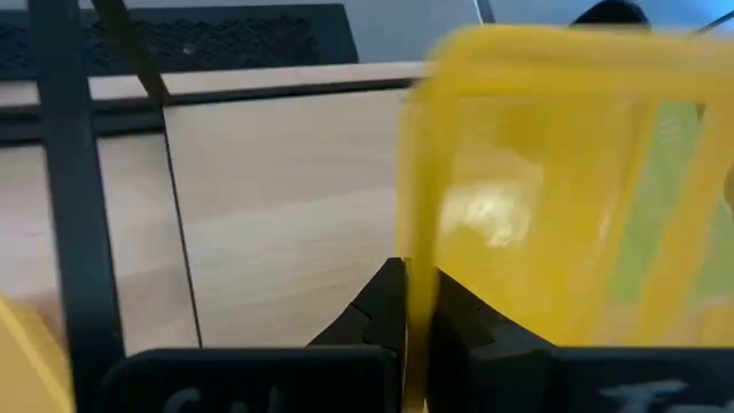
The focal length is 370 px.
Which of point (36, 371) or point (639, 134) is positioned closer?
point (639, 134)

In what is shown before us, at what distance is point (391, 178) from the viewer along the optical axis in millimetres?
262

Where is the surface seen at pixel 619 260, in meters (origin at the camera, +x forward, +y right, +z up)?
(0.167, 0.113, -0.023)

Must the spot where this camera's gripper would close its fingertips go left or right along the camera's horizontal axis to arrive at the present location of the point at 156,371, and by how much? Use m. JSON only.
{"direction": "left", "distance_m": 0.031}

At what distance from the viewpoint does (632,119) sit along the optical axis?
0.149m

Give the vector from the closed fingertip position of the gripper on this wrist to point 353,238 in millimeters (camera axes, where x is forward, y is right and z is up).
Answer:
(135, -21, 1)

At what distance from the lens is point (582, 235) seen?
16.5cm

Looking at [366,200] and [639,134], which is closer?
[639,134]

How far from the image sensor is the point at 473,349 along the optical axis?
58 mm

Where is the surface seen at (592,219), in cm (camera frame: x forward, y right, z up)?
(16.2, 9.7, -0.4)

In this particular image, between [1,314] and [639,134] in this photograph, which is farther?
[1,314]

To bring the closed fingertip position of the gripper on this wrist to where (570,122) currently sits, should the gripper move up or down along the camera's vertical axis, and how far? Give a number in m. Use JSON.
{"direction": "up", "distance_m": 0.054}

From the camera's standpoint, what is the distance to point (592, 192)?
15.9 cm

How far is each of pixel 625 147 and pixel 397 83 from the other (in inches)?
7.39

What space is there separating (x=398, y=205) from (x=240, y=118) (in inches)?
4.69

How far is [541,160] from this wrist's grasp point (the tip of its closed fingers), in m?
0.085

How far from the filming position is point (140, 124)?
0.251 metres

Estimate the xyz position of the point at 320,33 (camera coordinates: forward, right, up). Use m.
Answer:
(0.617, -0.084, 0.295)

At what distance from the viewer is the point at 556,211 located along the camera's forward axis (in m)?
0.161

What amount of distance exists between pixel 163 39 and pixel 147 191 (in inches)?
15.79

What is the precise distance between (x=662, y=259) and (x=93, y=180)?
0.699 ft

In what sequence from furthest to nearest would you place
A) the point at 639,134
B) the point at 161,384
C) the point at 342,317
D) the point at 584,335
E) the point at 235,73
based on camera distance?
1. the point at 235,73
2. the point at 584,335
3. the point at 639,134
4. the point at 342,317
5. the point at 161,384

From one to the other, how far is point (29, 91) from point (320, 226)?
0.203 metres

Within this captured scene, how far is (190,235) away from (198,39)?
462 mm

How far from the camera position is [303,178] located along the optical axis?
24.2 cm

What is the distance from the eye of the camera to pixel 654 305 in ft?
0.554

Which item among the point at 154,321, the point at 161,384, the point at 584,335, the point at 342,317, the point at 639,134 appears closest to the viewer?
the point at 161,384
